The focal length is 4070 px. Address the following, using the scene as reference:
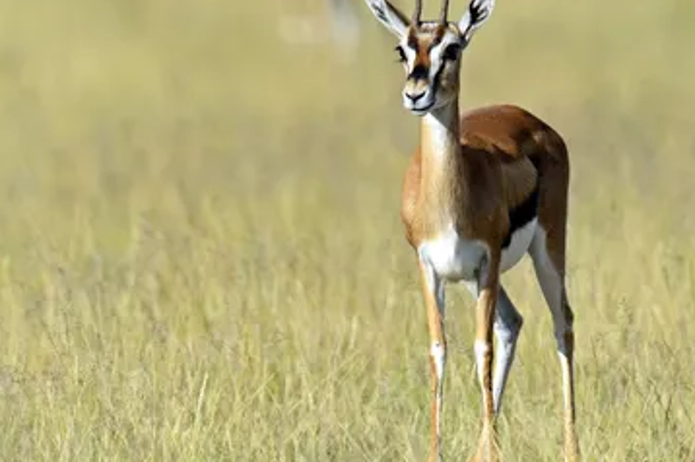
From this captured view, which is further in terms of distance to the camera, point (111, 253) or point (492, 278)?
point (111, 253)

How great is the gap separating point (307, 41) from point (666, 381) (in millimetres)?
24733

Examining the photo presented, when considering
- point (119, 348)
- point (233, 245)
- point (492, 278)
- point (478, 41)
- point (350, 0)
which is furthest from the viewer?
point (350, 0)

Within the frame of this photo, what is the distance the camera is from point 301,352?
14.8 meters

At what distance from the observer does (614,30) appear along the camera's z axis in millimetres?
37869

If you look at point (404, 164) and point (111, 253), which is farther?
point (404, 164)

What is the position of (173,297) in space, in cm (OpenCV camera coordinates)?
(-69, 27, 1621)

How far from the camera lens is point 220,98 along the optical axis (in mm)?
31941

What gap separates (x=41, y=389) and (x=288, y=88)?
741 inches

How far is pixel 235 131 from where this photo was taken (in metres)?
28.5

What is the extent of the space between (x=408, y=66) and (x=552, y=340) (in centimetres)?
345

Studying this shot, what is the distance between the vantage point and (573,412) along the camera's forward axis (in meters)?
13.3

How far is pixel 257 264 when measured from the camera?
16.7 meters

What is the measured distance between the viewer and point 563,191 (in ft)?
45.2

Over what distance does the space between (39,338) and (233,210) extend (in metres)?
5.59

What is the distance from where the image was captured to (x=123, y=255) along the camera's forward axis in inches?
756

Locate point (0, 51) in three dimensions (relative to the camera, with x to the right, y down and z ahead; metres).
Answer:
(-3.22, -1.67, 37.84)

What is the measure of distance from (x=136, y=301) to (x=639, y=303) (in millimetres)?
1997

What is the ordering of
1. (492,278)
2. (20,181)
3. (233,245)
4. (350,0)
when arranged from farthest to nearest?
1. (350,0)
2. (20,181)
3. (233,245)
4. (492,278)

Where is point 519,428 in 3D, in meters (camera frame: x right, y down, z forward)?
(0.58, 0.66, 13.67)

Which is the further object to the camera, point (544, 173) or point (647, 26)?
point (647, 26)

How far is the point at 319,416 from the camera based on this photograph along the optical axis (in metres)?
13.6

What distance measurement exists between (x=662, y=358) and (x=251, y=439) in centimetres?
191
